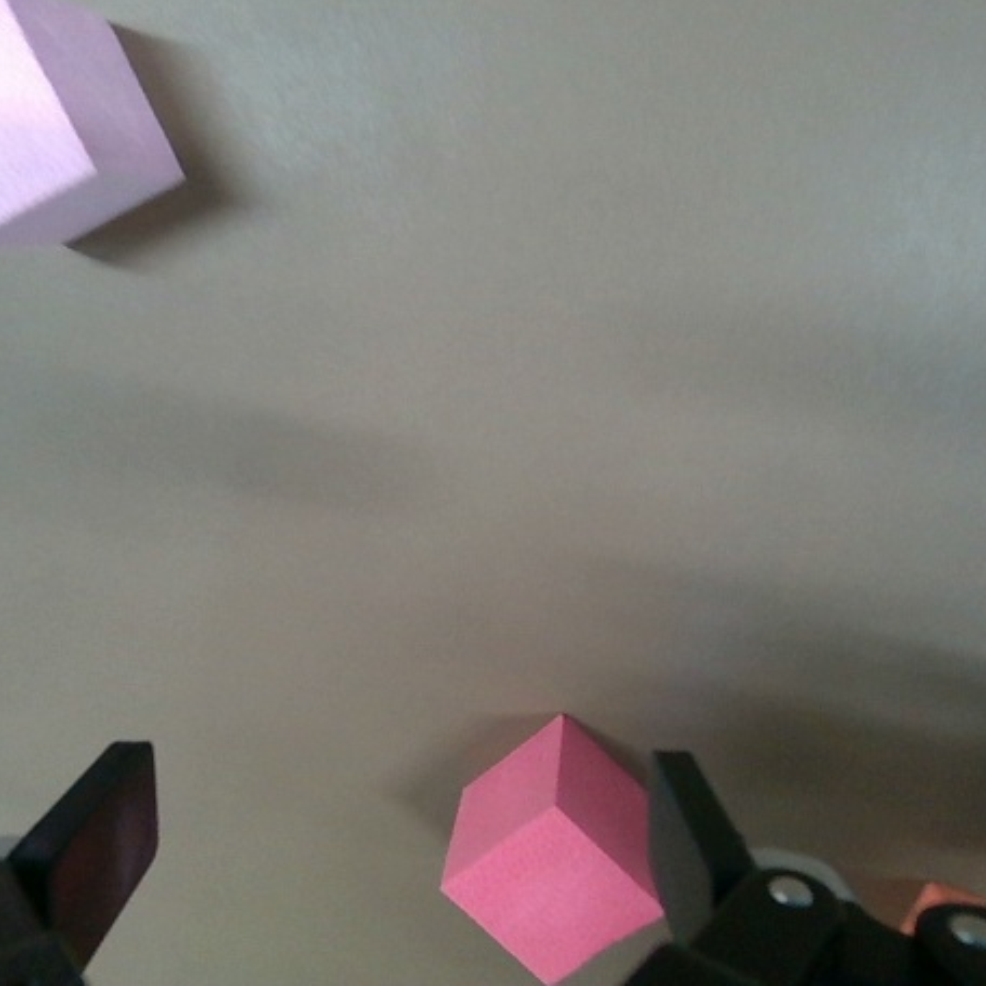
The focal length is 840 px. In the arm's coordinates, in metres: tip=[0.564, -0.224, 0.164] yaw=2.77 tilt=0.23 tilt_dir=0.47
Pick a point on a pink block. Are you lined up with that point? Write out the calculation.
Pink block: pixel (5, 100)
Going straight down, the gripper lands at: (496, 522)
Gap right in the image ≈ -0.138 m
Gap up in the image ≈ 0.150 m
Image right, in the arm's axes = (cos(yaw), sin(yaw)) = (cos(2.77), sin(2.77)) = (-0.932, 0.363)
Image up, in the arm's axes = (-sin(yaw), cos(yaw)) = (-0.363, -0.932)
Move = gap right · image right + gap up · image up = -0.138 · (-0.932, 0.363) + 0.150 · (-0.363, -0.932) = (0.074, -0.190) m
Target = tip + move = (0.564, -0.224) + (0.074, -0.190) = (0.638, -0.414) m
Length of the move = √(0.074² + (-0.190)²) = 0.204 m
Lined up (within 0.02 m)? 0.204 ≥ 0.02, so no
